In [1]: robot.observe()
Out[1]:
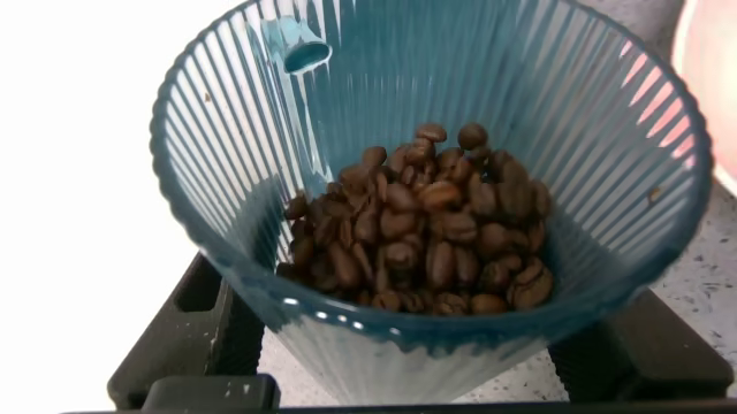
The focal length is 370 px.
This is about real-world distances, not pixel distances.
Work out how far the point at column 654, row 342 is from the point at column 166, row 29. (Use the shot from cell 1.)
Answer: about 34.0 cm
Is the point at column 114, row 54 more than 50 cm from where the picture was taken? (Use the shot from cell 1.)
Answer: no
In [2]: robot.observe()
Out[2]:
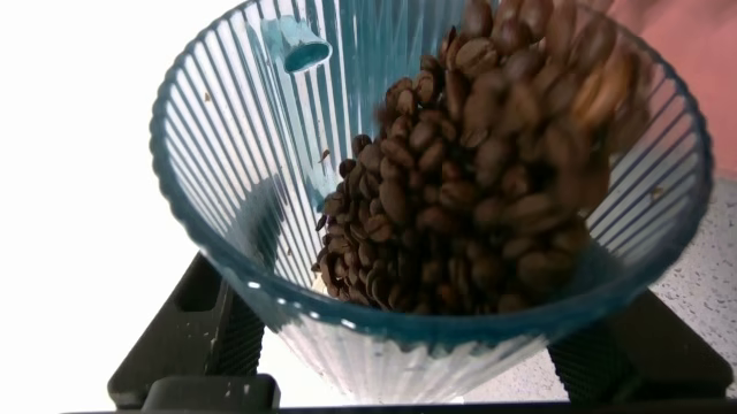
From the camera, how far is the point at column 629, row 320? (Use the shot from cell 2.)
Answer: about 7.4 cm
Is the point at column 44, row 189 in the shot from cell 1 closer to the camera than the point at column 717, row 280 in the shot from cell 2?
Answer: no
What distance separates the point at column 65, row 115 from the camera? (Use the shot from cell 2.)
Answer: about 31.7 cm
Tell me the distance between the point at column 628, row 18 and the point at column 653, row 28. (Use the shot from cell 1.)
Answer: about 1.4 cm
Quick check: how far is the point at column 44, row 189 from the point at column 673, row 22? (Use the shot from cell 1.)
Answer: about 44.9 cm
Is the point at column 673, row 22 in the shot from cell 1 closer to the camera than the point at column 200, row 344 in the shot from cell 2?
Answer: no
